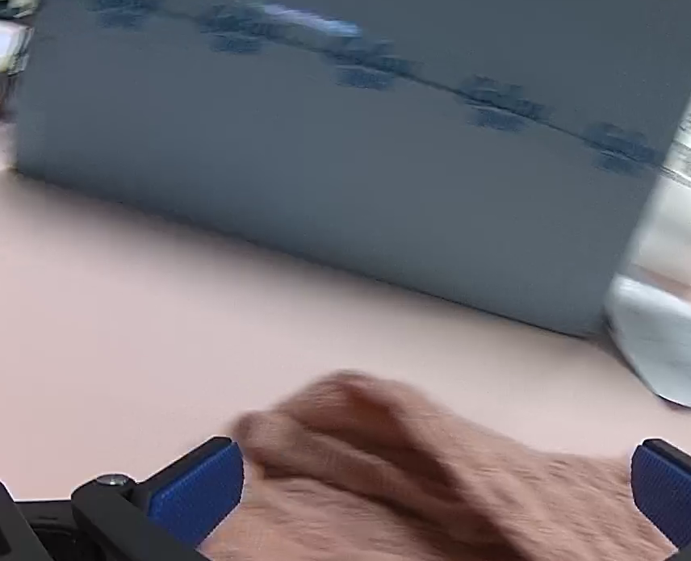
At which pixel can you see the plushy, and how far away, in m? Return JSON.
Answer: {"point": null, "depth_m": null}
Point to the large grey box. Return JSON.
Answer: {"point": [351, 139]}
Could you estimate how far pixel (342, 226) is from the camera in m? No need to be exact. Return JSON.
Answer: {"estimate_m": 0.42}
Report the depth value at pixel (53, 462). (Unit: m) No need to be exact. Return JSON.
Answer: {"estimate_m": 0.20}
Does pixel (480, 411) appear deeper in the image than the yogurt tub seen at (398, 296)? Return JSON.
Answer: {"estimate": null}
